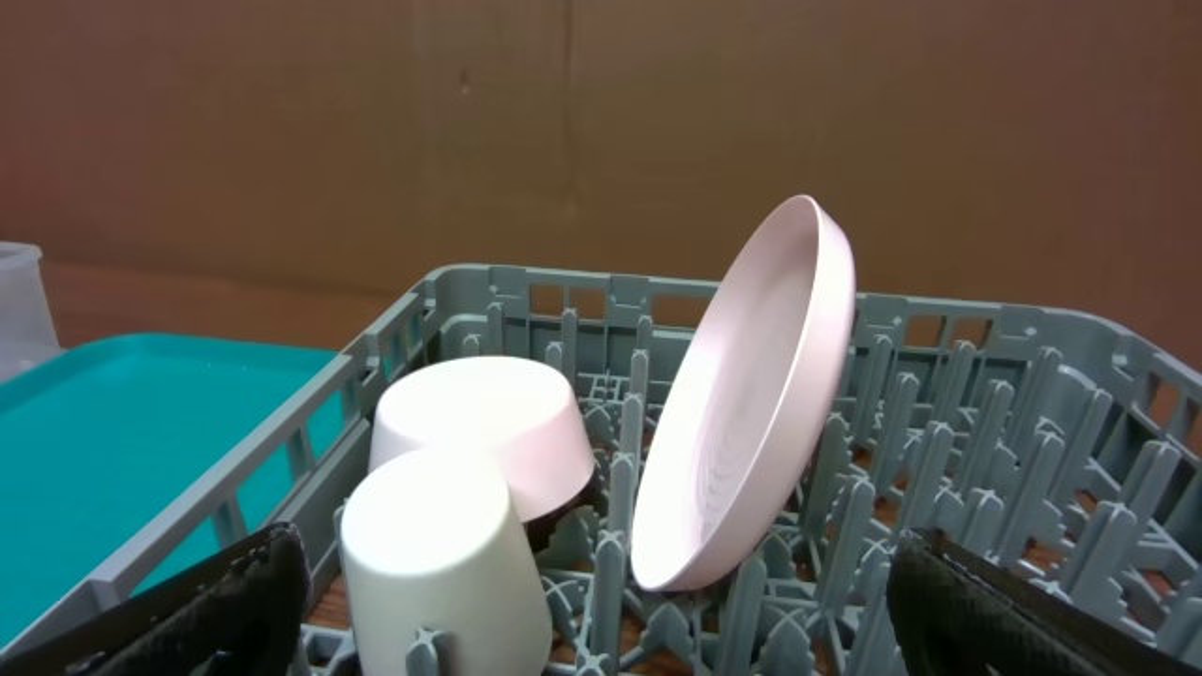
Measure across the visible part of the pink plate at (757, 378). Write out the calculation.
Actual size ≈ 15.0 cm
Edge pixels: (670, 589), (827, 217)
Size in pixels = √((827 − 670)² + (589 − 217)²) = 404 px
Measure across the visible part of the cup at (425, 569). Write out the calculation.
Actual size ≈ 6.4 cm
Edge pixels: (347, 581), (533, 554)
Size in pixels = √((533 − 347)² + (581 − 554)²) = 188 px
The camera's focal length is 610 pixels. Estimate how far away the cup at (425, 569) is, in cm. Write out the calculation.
Distance = focal length × actual size / size in pixels = 610 × 6.4 / 188 = 20.8 cm
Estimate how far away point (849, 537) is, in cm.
27.0
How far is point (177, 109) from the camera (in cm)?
65.5
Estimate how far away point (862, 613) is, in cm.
27.7
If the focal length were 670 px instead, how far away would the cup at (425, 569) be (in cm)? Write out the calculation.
Distance = focal length × actual size / size in pixels = 670 × 6.4 / 188 = 22.8 cm
